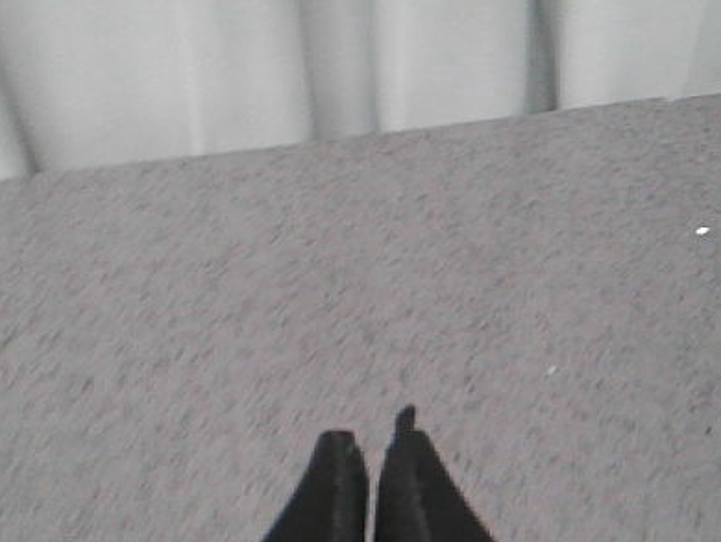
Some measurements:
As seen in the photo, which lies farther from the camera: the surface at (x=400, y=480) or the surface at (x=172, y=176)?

the surface at (x=172, y=176)

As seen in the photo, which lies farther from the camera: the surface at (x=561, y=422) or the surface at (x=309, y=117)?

the surface at (x=309, y=117)

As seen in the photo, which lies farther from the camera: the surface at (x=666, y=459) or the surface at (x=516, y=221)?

the surface at (x=516, y=221)

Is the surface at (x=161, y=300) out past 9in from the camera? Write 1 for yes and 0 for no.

1

